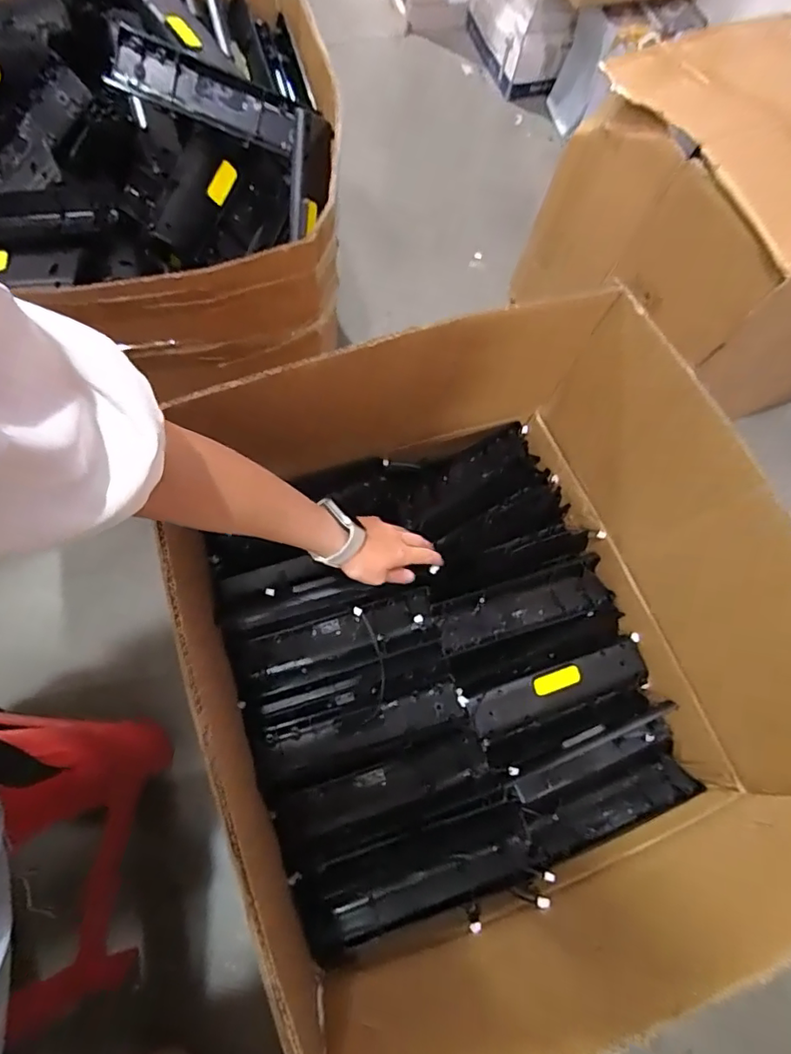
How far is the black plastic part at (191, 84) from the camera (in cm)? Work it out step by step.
Opposite edges: (113, 56), (298, 130)
Real size ≈ 24.3 cm
Size in the image = √((298 − 113)² + (130 − 56)²) = 199 px
Focal length ≈ 550 px
Depth = focal length × real size ÷ size in the image = 550 × 24.3 ÷ 199 = 67.2 cm
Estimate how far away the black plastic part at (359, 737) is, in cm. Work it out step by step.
Opposite edges: (258, 774), (460, 705)
Real size ≈ 25.3 cm
Size in the image = √((460 − 258)² + (774 − 705)²) = 213 px
Depth = focal length × real size ÷ size in the image = 550 × 25.3 ÷ 213 = 65.3 cm
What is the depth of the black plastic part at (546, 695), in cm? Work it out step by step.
Opposite edges: (470, 723), (642, 657)
Real size ≈ 24.1 cm
Size in the image = √((642 − 470)² + (723 − 657)²) = 184 px
Depth = focal length × real size ÷ size in the image = 550 × 24.1 ÷ 184 = 72.0 cm
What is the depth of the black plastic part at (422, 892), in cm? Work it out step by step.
Opposite edges: (303, 929), (525, 829)
Real size ≈ 27.3 cm
Size in the image = √((525 − 303)² + (929 − 829)²) = 243 px
Depth = focal length × real size ÷ size in the image = 550 × 27.3 ÷ 243 = 61.8 cm
